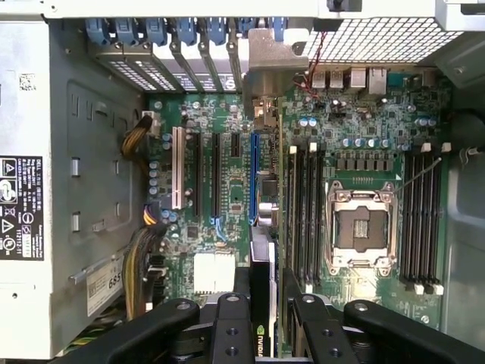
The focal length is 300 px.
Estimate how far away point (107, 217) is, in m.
0.25
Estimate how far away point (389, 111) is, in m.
0.31
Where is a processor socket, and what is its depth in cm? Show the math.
Position in the image: (361, 216)
Endpoints: (360, 267), (362, 190)
Span in pixels = √((362 − 360)² + (267 − 190)²) = 77 px
True span ≈ 8.3 cm
Depth = focal length × true span / span in pixels = 300 × 8.3 / 77 = 32.3 cm
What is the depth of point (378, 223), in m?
0.32
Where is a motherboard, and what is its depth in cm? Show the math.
Position in the image: (361, 152)
Endpoints: (148, 188), (445, 201)
Span in pixels = √((445 − 148)² + (201 − 188)²) = 297 px
True span ≈ 31.6 cm
Depth = focal length × true span / span in pixels = 300 × 31.6 / 297 = 31.9 cm
